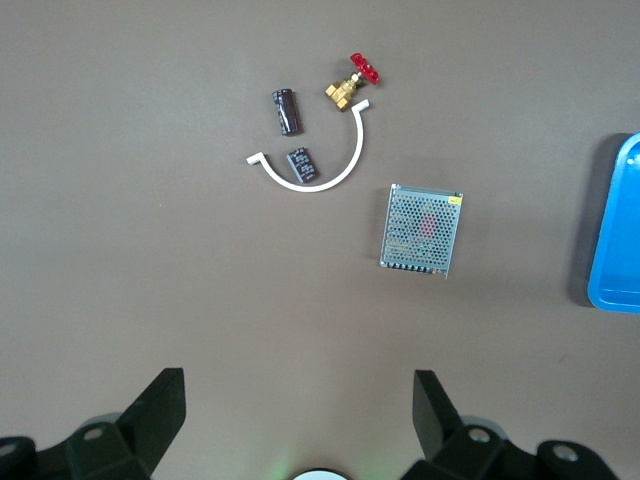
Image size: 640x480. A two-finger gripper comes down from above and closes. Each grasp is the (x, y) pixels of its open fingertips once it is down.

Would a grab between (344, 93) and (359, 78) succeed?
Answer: No

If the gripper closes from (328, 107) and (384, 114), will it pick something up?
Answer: No

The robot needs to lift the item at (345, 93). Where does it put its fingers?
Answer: [[330, 105], [374, 66]]

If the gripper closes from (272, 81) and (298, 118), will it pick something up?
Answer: No

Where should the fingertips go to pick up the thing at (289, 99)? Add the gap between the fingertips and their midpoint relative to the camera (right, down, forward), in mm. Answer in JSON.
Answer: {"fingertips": [[273, 116], [303, 109]], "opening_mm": 46, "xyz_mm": [-52, -196, 579]}

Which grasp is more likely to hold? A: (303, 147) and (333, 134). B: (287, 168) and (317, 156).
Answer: B

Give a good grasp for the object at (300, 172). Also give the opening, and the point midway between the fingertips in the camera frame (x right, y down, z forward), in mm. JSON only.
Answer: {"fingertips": [[289, 172], [318, 157]], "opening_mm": 51, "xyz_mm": [-30, -121, 595]}

